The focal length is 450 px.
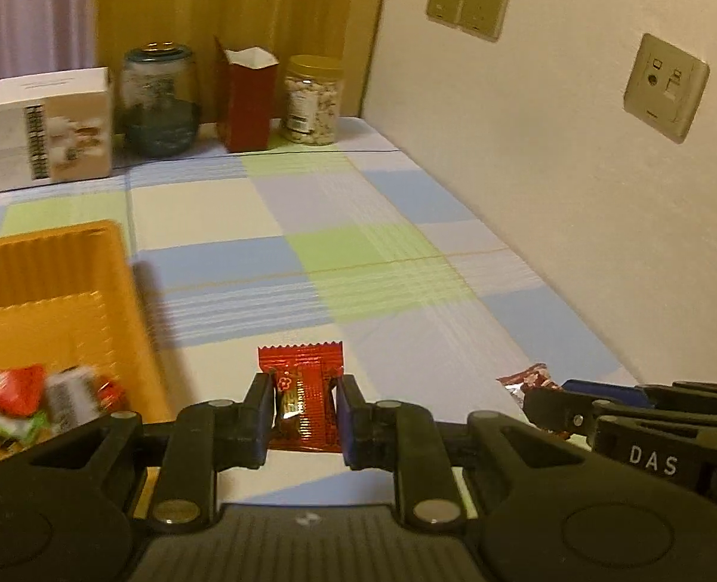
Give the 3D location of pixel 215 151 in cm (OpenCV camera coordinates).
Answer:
(-22.1, -21.9, 64.8)

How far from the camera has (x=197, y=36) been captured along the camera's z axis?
2.010 feet

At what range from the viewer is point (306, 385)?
15.5cm

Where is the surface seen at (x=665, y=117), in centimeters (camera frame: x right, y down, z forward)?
(32.5, -17.2, 35.6)

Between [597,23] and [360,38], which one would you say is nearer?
[597,23]

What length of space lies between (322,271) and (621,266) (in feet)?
1.13

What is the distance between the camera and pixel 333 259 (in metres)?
0.50

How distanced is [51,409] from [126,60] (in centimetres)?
49.9

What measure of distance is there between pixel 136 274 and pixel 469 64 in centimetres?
53.8

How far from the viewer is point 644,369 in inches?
17.06

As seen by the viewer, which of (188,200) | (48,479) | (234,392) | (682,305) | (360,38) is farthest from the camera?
(360,38)

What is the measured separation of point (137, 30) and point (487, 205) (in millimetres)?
609

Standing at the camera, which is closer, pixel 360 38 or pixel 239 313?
pixel 239 313

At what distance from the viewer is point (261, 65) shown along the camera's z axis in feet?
1.90

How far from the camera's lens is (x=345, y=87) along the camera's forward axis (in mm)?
815

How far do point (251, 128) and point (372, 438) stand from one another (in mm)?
629

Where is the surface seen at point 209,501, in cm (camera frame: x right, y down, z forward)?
(-2.3, 3.4, 6.3)

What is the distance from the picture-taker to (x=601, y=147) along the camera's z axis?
1.446 feet

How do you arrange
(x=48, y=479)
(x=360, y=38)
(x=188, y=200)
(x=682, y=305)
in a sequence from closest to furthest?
1. (x=48, y=479)
2. (x=682, y=305)
3. (x=188, y=200)
4. (x=360, y=38)

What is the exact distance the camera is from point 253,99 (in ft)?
1.98

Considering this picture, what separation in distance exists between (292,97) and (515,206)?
1.279ft

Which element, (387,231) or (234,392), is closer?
(234,392)

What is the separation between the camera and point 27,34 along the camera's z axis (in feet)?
3.19
